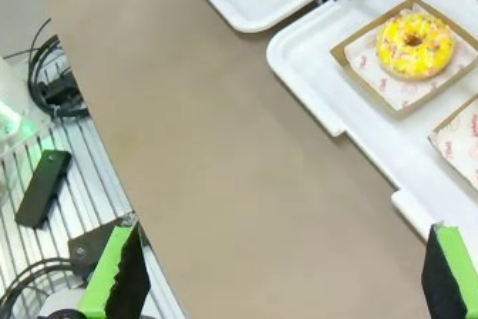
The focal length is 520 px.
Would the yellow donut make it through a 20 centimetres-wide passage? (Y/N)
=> Y
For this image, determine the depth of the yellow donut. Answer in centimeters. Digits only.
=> 60.5
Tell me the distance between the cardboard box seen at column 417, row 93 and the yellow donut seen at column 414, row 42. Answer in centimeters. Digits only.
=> 6.7
